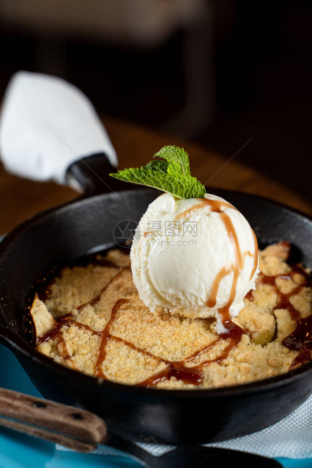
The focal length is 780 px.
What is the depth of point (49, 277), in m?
0.381
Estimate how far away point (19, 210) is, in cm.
46.3
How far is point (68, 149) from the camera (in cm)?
43.8
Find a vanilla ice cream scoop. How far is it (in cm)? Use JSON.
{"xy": [194, 258], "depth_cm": 32.3}
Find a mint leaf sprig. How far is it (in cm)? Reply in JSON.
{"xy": [166, 174], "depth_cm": 32.7}
